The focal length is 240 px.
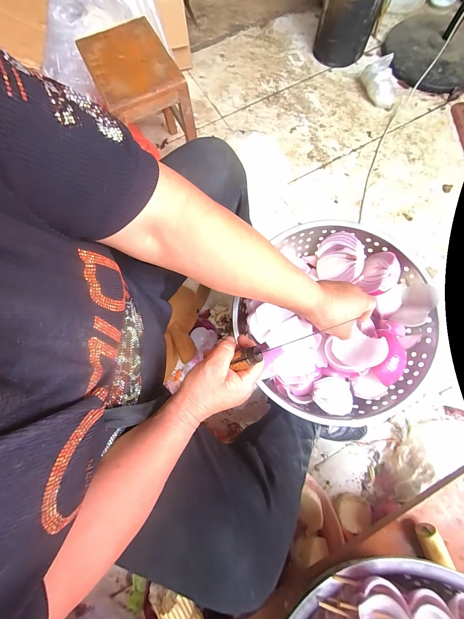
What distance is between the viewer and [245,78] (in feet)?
3.42

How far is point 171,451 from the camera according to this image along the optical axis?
269mm

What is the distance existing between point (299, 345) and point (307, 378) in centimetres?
5.2

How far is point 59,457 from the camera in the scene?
165 mm

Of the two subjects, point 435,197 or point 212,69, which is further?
point 212,69

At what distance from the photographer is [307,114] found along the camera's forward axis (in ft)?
3.19

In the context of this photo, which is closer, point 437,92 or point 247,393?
point 247,393

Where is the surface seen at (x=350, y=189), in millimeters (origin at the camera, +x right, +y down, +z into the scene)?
(428, -433, 875)

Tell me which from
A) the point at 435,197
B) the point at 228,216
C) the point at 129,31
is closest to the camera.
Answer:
the point at 228,216

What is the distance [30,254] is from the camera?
0.481 ft

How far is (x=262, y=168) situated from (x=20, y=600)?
95.6 centimetres

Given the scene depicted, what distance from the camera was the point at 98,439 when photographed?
0.679 ft

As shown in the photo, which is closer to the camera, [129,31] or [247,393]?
[247,393]

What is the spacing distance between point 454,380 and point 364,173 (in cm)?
74.9

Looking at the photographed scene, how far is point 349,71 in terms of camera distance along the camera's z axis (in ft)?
3.35

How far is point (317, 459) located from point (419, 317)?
47.3 centimetres

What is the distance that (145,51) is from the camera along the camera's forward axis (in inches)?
24.24

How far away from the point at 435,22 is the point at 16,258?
5.752 ft

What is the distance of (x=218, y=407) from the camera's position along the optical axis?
0.938 ft

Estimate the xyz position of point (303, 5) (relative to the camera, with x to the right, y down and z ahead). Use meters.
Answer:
(0.337, -1.430, 1.139)

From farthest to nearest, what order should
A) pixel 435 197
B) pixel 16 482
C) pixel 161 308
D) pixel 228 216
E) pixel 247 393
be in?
pixel 435 197 → pixel 161 308 → pixel 247 393 → pixel 228 216 → pixel 16 482

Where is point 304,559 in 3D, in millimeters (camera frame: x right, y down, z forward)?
(129, 442, 428)

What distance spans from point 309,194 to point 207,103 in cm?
59.1
